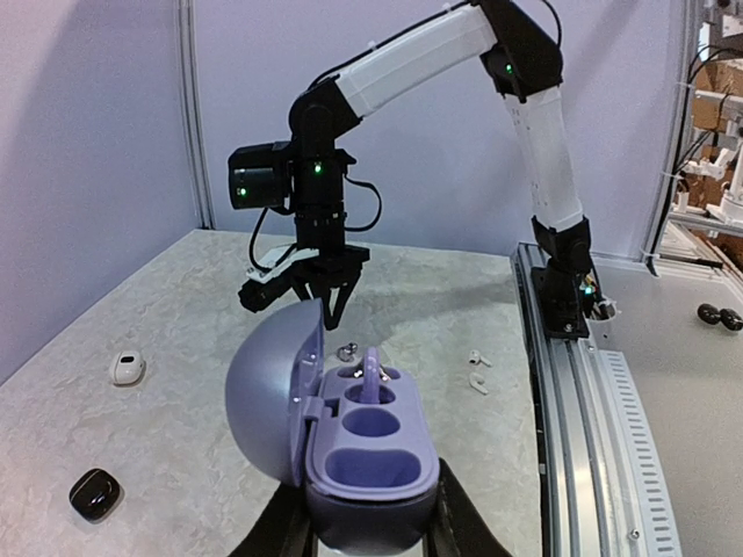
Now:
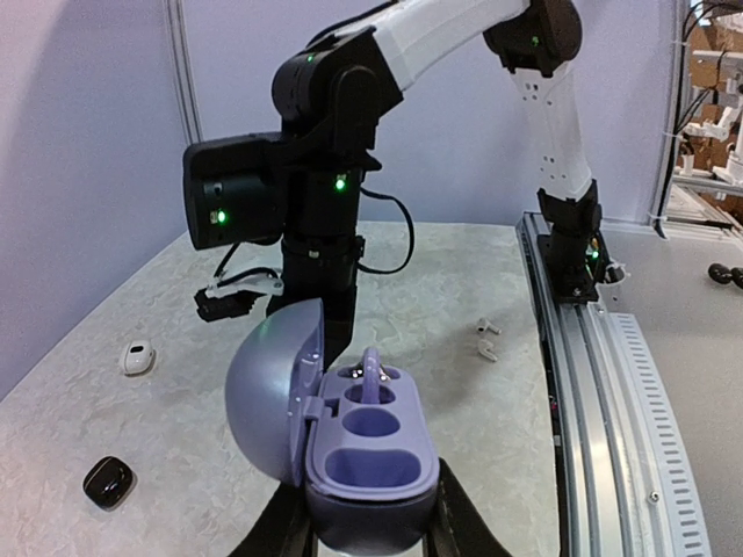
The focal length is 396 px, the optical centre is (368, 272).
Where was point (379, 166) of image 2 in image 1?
moved
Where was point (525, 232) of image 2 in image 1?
[519, 263]
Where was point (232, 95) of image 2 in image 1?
[236, 106]
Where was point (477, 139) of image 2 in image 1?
[478, 168]
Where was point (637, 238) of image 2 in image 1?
[630, 275]
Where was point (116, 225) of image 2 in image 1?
[111, 229]
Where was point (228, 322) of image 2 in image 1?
[221, 336]
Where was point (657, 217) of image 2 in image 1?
[650, 254]
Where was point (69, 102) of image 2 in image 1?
[73, 100]
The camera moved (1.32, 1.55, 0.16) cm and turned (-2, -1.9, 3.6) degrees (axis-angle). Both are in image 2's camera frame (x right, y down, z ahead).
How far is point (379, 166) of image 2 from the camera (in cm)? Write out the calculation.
Match in image 1: it moved, so can't triangulate
Depth: about 28.9 cm
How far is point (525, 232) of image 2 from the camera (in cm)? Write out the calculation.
Match in image 1: (519, 263)
Lens distortion: too large to triangulate
Depth: about 71.3 cm
